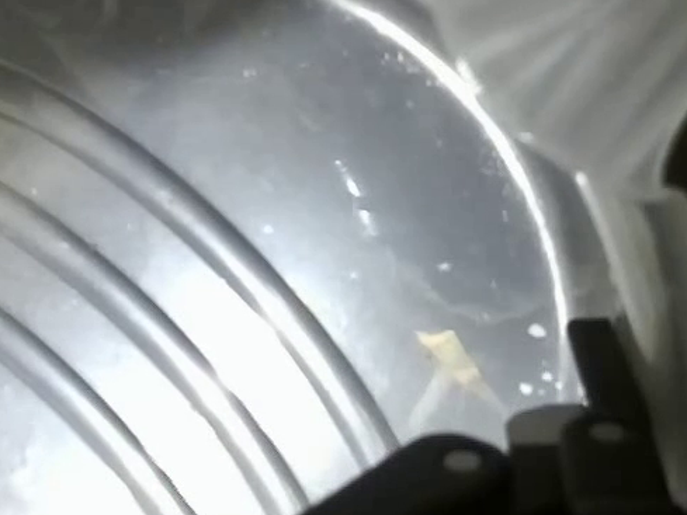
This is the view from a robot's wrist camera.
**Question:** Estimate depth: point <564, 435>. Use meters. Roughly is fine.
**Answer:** 0.12 m

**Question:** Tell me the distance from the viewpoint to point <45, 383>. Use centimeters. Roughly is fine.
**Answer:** 21 cm

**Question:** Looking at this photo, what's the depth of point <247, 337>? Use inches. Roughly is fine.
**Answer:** 8 in

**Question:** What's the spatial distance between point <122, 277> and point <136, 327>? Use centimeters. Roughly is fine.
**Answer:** 1 cm

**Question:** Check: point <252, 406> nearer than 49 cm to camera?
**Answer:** yes

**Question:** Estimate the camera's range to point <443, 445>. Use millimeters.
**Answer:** 120 mm

